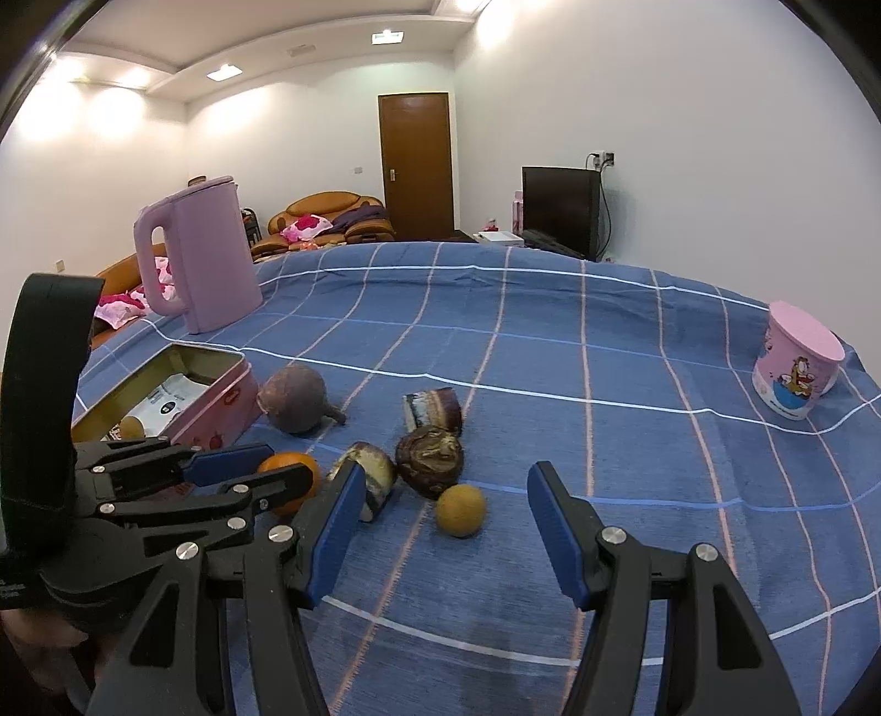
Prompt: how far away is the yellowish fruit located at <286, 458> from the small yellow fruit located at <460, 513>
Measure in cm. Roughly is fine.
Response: 10

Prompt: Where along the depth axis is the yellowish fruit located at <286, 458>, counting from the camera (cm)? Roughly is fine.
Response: 17

